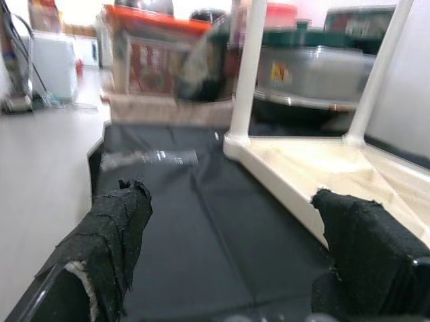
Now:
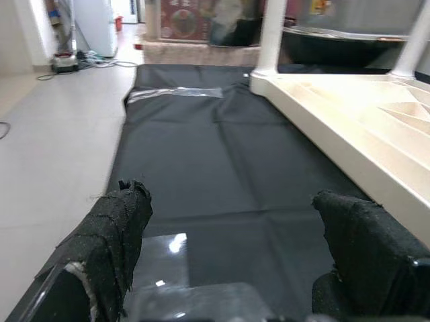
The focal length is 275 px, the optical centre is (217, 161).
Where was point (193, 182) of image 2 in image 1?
[181, 268]
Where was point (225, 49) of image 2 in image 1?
[192, 106]
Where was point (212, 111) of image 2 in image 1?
[190, 179]
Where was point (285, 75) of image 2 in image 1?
[255, 139]
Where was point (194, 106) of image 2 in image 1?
[171, 174]
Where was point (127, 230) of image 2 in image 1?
on the gripper
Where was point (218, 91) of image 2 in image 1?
[193, 156]
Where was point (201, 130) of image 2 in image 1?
[182, 202]
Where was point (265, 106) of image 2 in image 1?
[240, 172]
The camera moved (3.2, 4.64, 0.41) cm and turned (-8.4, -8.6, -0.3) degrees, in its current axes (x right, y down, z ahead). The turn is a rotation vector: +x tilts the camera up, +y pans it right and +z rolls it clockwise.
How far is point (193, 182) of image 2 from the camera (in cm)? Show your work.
Same point in image 1: (181, 268)
Lens distortion: small
Without the rotation = (181, 268) rotated by (8.4, 8.6, 0.3) degrees = (223, 223)
Disparity in y = 223 - 182 = 41 px
Pixels from centre = 223 - 161 = 62 px
Depth = (focal length * move down - pixels from centre * move ahead) / disparity = (275 * 4.64 - 62 * 0.41) / 41 = (1276 - 25.42) / 41 = 1250.58 / 41 = 30.5 cm
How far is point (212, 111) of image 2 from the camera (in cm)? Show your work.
Same point in image 1: (190, 179)
Lens distortion: small
Without the rotation = (190, 179) rotated by (8.4, 8.6, 0.3) degrees = (231, 139)
Disparity in y = 139 - 111 = 28 px
Pixels from centre = 139 - 161 = -22 px
Depth = (focal length * move down - pixels from centre * move ahead) / disparity = (275 * 4.64 - (-22) * 0.41) / 28 = (1276 - (-9.02)) / 28 = 1285.02 / 28 = 45.9 cm
